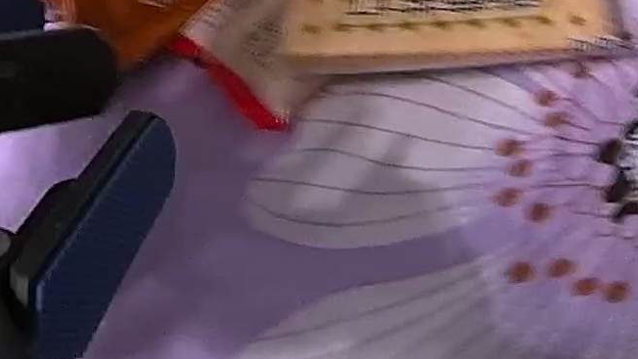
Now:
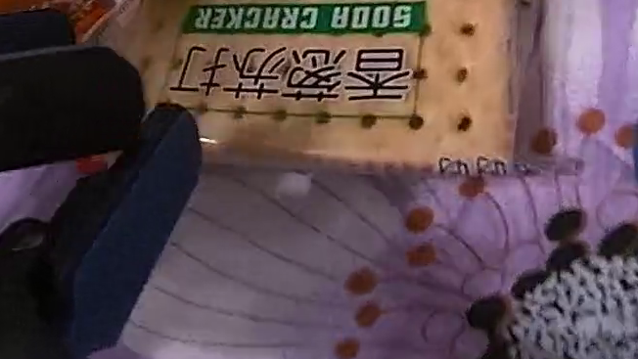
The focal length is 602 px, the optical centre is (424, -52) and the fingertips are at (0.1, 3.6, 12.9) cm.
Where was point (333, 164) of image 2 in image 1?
[491, 53]
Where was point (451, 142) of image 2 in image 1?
[576, 32]
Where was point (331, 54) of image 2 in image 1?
out of view
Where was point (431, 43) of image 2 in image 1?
out of view
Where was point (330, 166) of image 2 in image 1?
[489, 55]
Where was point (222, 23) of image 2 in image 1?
out of view
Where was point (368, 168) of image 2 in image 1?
[518, 54]
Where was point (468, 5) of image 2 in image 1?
out of view
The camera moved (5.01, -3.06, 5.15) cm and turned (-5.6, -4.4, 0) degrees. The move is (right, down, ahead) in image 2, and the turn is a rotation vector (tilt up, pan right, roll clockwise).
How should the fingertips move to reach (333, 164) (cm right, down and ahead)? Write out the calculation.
Same point in image 1: (491, 53)
Lens distortion: small
With the camera's turn undone = (491, 53) rotated by (5.6, 4.4, 0) degrees = (537, -6)
Parallax in x = 537 - 333 = 204 px
Pixels from centre = 537 - 424 = 113 px
Depth = (focal length * move right - pixels from centre * move ahead) / parallax = (602 * 5.01 - 113 * 5.15) / 204 = (3016.02 - 581.95) / 204 = 2434.07 / 204 = 11.9 cm
Right of the camera ≈ -1.9 cm
Down from the camera ≈ 4.6 cm
Offset = (right, down, depth) - fingertips = (-1.9, 4.6, 11.9) - (0.1, 3.6, 12.9) = (-2.0, 1.0, -1.0) cm
Is that point where the fingertips would close? maybe
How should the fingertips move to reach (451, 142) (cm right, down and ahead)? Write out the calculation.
Same point in image 1: (576, 32)
Lens distortion: small
With the camera's turn undone = (576, 32) rotated by (5.6, 4.4, 0) degrees = (625, -26)
Parallax in x = 625 - 451 = 174 px
Pixels from centre = 625 - 424 = 201 px
Depth = (focal length * move right - pixels from centre * move ahead) / parallax = (602 * 5.01 - 201 * 5.15) / 174 = (3016.02 - 1035.15) / 174 = 1980.87 / 174 = 11.4 cm
Right of the camera = (x - centre x) * depth / focal length = (451 - 424) * 11.4 / 602 = 0.5 cm
Down from the camera = (y - centre y) * depth / focal length = (142 - (-52)) * 11.4 / 602 = 3.7 cm
Offset = (right, down, depth) - fingertips = (0.5, 3.7, 11.4) - (0.1, 3.6, 12.9) = (0.4, 0.1, -1.5) cm
Is that point where the fingertips would close? yes
